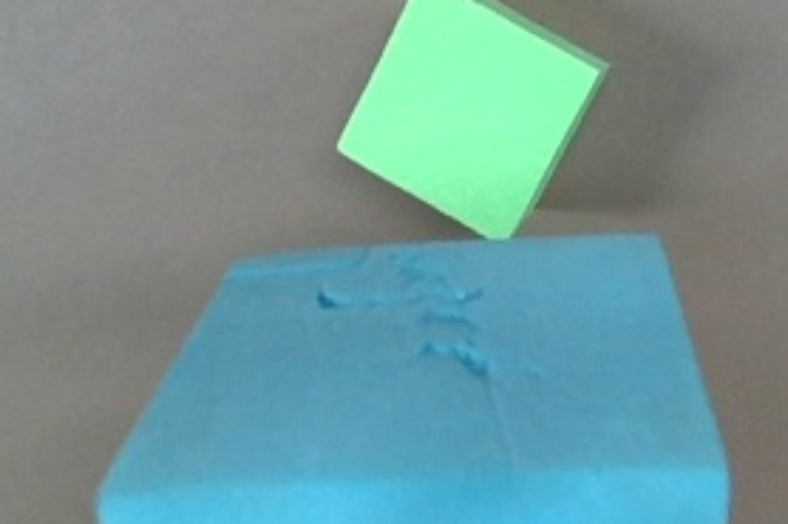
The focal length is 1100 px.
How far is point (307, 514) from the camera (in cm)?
10.5
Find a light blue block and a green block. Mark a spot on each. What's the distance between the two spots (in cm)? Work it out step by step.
Light blue block: pixel (415, 494), depth ≈ 10.4 cm
Green block: pixel (477, 94), depth ≈ 32.6 cm
Difference in the image plane ≈ 4.5 cm
Depth difference = 32.6 − 10.4 = 22.2 cm
Total distance = √(difference in the image plane² + depth difference²) = √(4.5² + 22.2²) = 22.7 cm
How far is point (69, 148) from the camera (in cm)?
41.9
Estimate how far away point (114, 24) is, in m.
0.41
